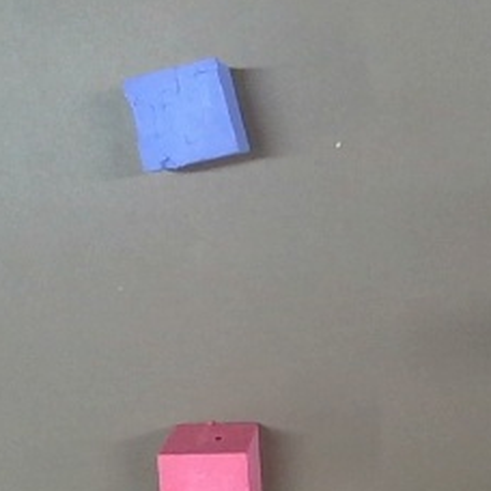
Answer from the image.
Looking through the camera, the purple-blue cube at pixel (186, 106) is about 51.4 centimetres away.
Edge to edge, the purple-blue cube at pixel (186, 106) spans 6.4 centimetres.
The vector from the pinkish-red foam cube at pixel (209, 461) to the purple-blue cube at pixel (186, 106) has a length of 22.9 centimetres.
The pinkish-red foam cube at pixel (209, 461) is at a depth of 54.9 centimetres.
